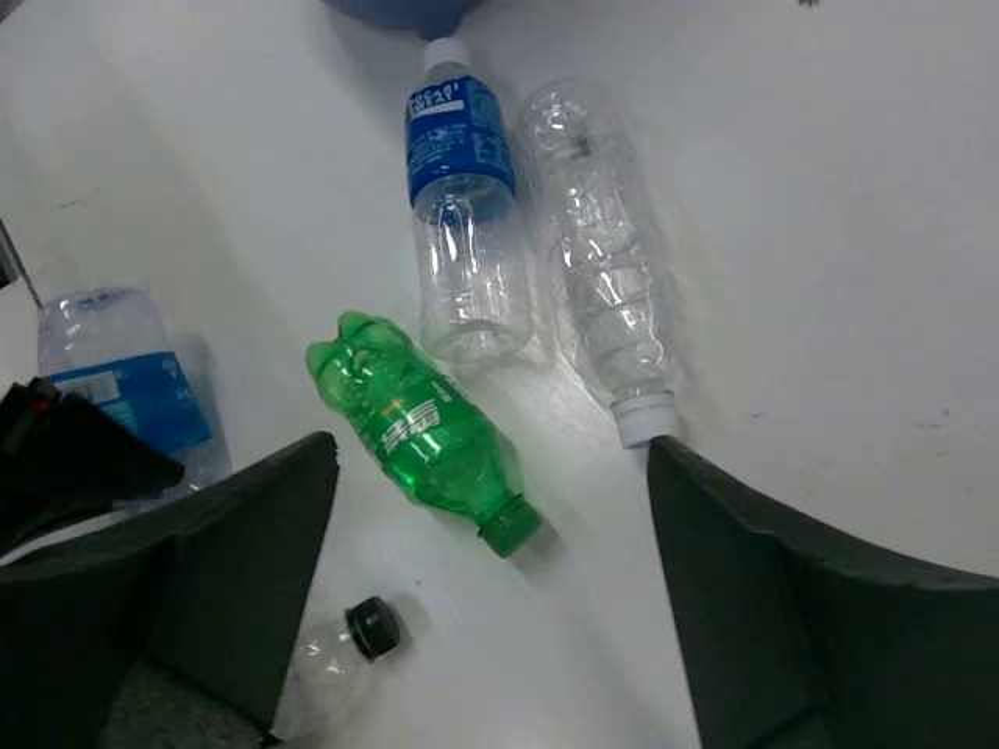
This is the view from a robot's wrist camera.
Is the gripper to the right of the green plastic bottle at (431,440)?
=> yes
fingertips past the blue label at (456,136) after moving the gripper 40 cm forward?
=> yes
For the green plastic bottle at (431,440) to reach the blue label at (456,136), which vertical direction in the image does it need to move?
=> up
